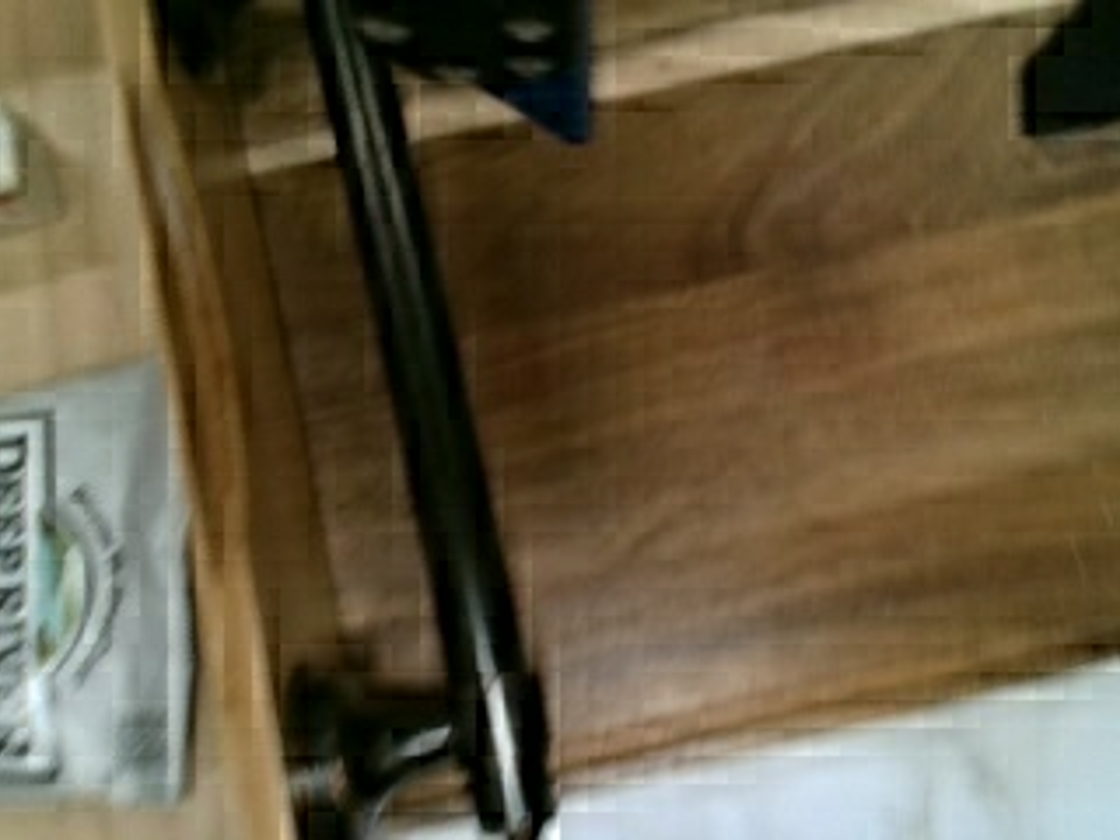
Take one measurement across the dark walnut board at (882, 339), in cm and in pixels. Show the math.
Physical size ≈ 22.4 cm
Endpoints: (819, 56), (960, 691)
Size in pixels = √((960 − 819)² + (691 − 56)²) = 650 px
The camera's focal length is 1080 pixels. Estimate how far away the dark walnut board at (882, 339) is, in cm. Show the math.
Depth = focal length × physical size ÷ size in pixels = 1080 × 22.4 ÷ 650 = 37.2 cm
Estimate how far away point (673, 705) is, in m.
0.34
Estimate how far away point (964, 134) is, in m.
0.38
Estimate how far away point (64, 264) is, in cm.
35.4
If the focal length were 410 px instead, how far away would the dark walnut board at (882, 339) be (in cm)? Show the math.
Depth = focal length × physical size ÷ size in pixels = 410 × 22.4 ÷ 650 = 14.1 cm
